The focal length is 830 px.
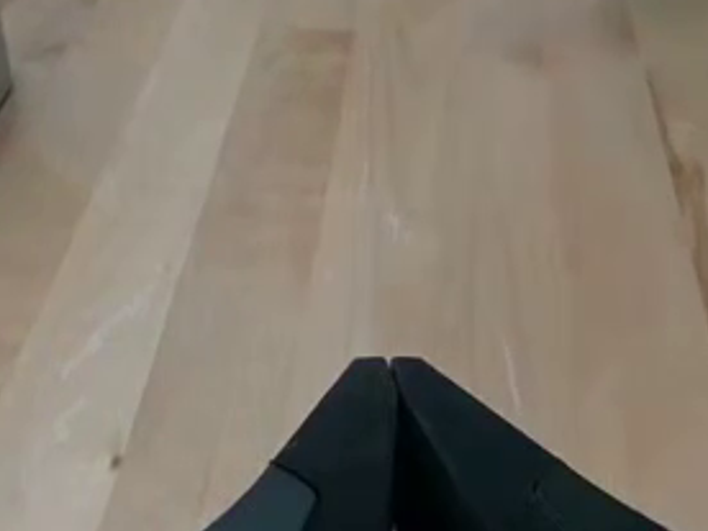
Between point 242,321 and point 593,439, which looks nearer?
point 593,439

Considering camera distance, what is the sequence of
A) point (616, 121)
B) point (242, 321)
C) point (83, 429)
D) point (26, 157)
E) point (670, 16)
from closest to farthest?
1. point (83, 429)
2. point (242, 321)
3. point (26, 157)
4. point (616, 121)
5. point (670, 16)

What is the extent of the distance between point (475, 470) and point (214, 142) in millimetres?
300

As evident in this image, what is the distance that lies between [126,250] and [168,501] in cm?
10.7

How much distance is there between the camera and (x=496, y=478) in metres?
0.071

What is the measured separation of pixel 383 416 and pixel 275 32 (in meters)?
0.362

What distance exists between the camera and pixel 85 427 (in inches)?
10.06

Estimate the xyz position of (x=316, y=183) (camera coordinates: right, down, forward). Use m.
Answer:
(-0.016, -0.033, 0.338)

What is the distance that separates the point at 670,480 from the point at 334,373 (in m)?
0.106

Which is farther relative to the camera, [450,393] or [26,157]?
[26,157]

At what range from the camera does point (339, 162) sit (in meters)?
0.348

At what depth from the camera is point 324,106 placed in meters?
0.375

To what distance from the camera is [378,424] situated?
83mm

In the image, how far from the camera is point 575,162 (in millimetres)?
351

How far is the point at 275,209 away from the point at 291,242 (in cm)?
2.0

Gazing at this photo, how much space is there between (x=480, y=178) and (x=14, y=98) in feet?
0.705

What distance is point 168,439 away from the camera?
25.3 centimetres

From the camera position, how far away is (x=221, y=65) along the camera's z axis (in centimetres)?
39.5

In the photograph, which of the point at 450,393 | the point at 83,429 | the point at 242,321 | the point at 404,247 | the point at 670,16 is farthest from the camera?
the point at 670,16

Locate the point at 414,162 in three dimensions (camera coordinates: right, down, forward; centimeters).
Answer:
(2.4, -4.3, 34.9)

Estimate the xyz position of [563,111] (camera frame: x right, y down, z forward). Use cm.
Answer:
(9.2, -6.8, 37.5)

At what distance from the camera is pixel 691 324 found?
0.292 meters

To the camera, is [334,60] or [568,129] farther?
[334,60]
